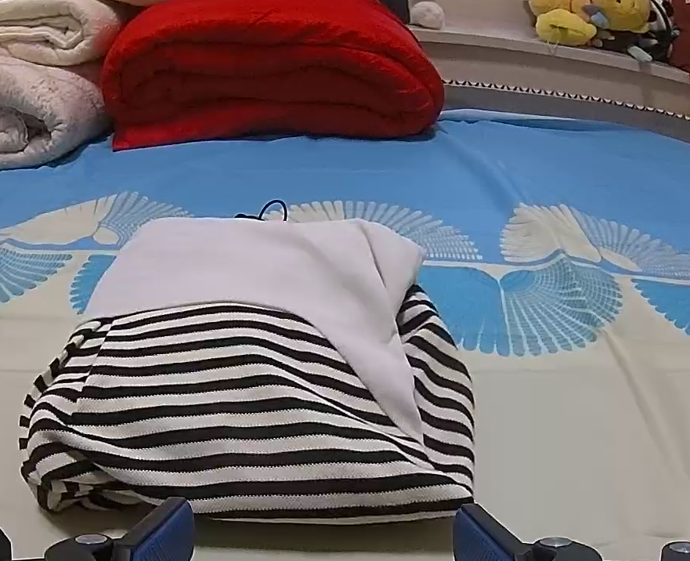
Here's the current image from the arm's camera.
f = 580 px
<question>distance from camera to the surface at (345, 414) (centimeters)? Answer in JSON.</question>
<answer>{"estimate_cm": 31.4}</answer>
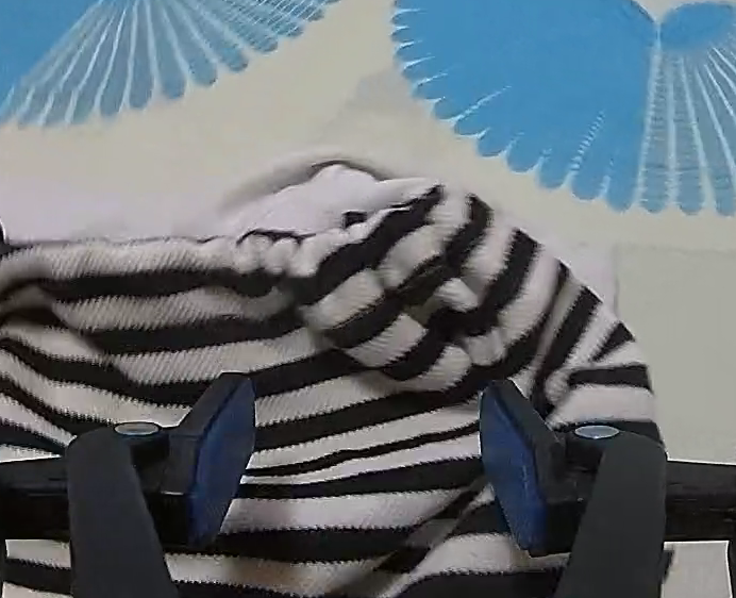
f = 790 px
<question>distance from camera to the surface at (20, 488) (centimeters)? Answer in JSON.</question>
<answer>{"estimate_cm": 8.4}</answer>
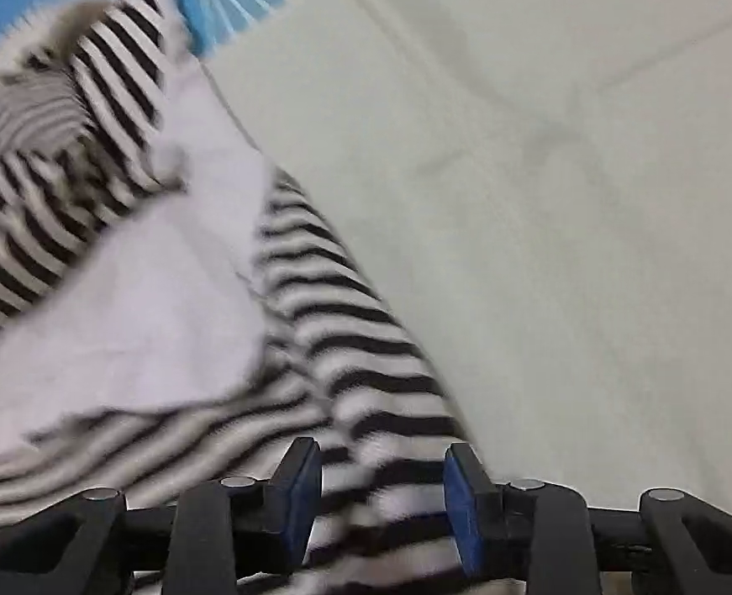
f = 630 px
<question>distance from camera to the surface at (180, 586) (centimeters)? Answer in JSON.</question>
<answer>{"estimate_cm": 6.6}</answer>
